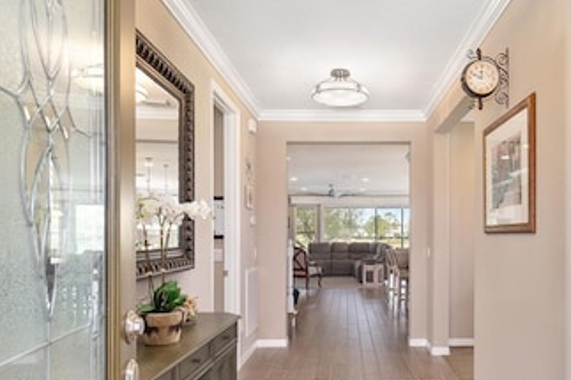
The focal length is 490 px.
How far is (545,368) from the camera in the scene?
1.94 metres

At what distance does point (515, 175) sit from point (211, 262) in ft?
6.91

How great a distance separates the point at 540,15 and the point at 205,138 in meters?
2.18

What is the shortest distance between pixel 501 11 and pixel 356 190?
35.8ft

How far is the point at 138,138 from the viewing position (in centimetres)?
267

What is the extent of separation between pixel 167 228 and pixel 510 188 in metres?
1.86

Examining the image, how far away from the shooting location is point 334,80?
3766 mm

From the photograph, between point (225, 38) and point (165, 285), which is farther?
point (225, 38)

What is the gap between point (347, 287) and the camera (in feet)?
37.1

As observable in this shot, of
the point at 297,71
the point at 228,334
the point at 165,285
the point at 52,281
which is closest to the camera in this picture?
the point at 52,281

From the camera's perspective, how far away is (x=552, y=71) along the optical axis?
1.99 m

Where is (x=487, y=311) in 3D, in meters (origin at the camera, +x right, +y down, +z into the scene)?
(1.24, 0.75, 2.82)

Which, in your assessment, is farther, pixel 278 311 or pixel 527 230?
pixel 278 311

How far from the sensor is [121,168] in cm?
95

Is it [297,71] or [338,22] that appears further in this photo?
[297,71]

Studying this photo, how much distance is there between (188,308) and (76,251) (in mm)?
1314

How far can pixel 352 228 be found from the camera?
51.0ft

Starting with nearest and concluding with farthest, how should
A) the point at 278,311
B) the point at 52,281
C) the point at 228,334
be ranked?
the point at 52,281 → the point at 228,334 → the point at 278,311

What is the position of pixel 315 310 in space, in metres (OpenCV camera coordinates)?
(0.51, 1.93, 7.70)

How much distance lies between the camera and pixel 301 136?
529 centimetres

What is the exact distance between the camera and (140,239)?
2477 millimetres

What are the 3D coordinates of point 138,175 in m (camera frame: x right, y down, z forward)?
(-0.73, -0.06, 2.69)

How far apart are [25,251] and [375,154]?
7.82 metres
